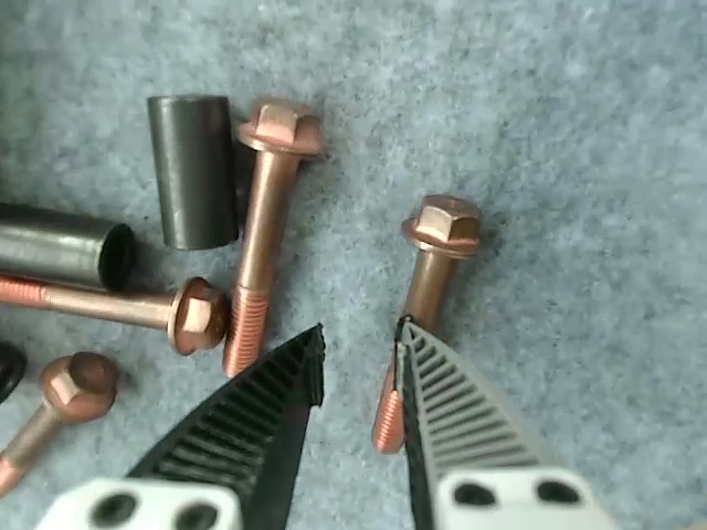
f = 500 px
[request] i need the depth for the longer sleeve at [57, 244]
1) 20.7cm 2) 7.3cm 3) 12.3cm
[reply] 3
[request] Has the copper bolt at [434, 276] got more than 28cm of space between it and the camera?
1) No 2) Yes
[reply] 1
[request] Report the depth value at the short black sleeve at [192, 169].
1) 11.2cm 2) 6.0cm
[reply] 1
